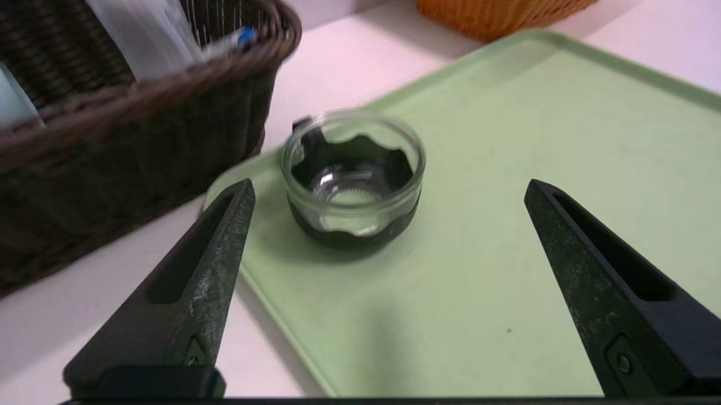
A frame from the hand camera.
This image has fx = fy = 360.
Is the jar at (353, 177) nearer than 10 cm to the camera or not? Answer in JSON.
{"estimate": false}
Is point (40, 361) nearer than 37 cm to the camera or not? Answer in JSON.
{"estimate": true}
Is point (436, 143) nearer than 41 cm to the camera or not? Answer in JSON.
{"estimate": true}
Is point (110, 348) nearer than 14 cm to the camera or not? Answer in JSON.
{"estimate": true}
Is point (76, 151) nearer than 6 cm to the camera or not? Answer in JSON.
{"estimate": false}
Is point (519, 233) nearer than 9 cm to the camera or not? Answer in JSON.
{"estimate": false}
